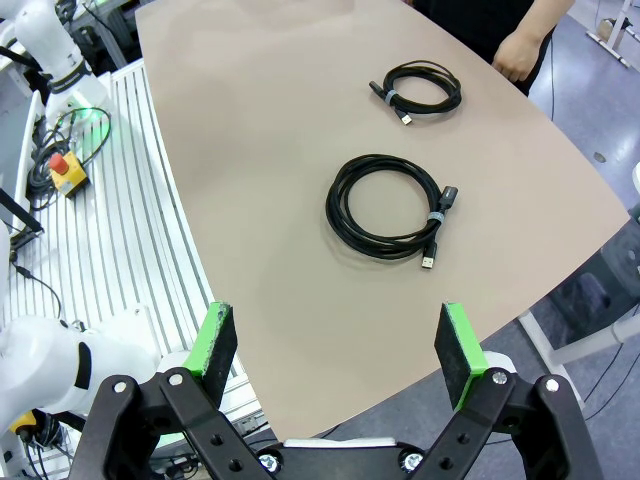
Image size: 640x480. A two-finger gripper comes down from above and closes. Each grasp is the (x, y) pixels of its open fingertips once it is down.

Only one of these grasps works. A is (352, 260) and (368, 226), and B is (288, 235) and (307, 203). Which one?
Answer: A

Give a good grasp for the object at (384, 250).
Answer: [[419, 217], [448, 228]]

